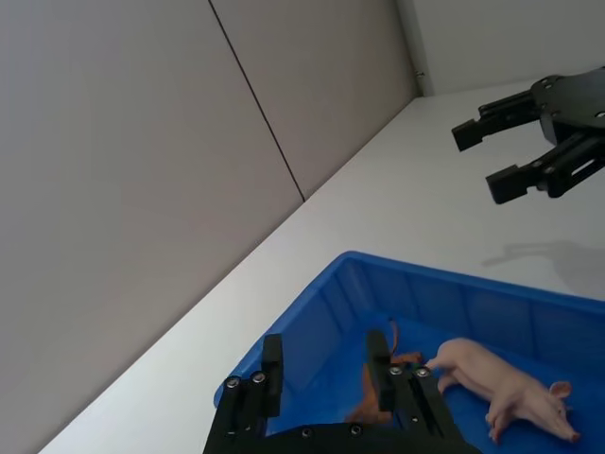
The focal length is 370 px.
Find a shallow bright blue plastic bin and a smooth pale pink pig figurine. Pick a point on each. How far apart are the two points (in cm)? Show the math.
Shallow bright blue plastic bin: at (549, 333), depth: about 24.4 cm
Smooth pale pink pig figurine: at (517, 396), depth: about 23.3 cm
Offset in the image plane: about 4.6 cm
Depth offset = 24.4 - 23.3 = 1.1 cm
Distance = sqrt(offset in the image plane^2 + depth offset^2) = sqrt(4.6^2 + 1.1^2) = 4.7 cm
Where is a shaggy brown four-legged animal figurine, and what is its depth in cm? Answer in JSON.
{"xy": [366, 413], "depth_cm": 25.6}
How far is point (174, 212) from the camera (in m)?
0.503
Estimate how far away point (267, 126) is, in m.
0.602
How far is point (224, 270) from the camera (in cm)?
56.5
